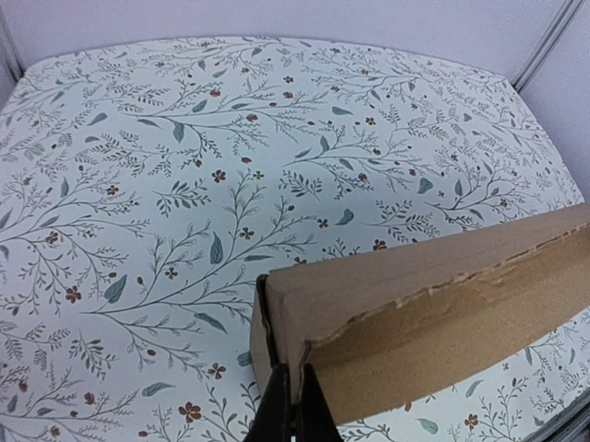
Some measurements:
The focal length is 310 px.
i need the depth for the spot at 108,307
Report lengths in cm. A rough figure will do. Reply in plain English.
Its depth is about 26 centimeters.
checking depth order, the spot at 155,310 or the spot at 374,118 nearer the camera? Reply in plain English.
The spot at 155,310 is nearer.
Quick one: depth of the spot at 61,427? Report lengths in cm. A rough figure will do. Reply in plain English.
About 19 centimeters from the camera.
